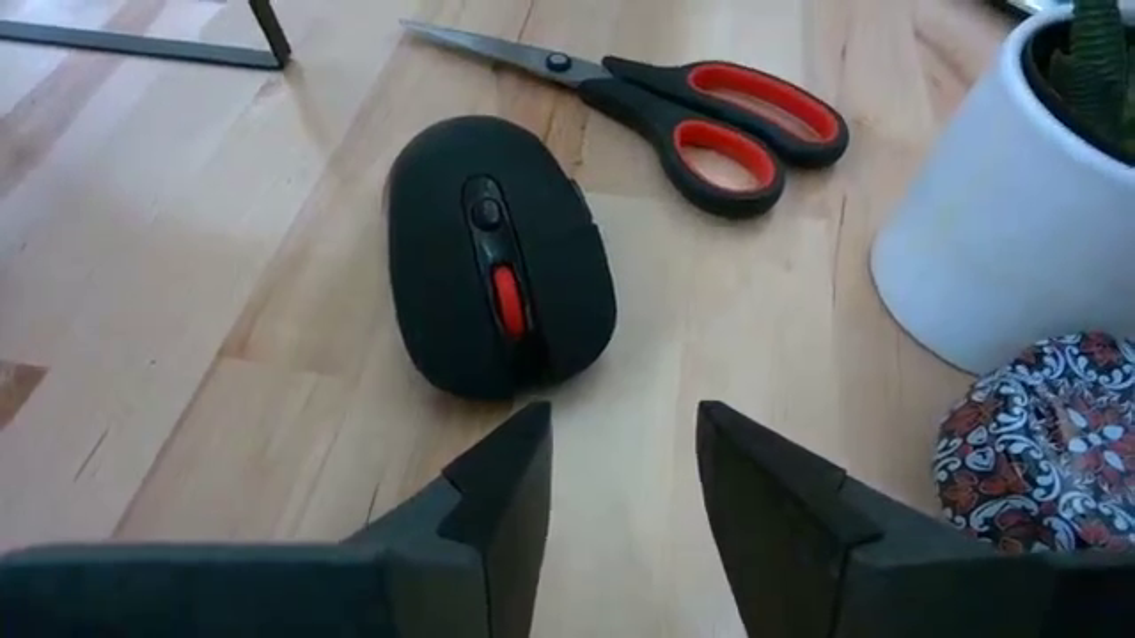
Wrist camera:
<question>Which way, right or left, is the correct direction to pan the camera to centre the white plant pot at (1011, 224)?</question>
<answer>right</answer>
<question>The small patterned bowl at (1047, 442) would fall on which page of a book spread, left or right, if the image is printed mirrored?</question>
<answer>left</answer>
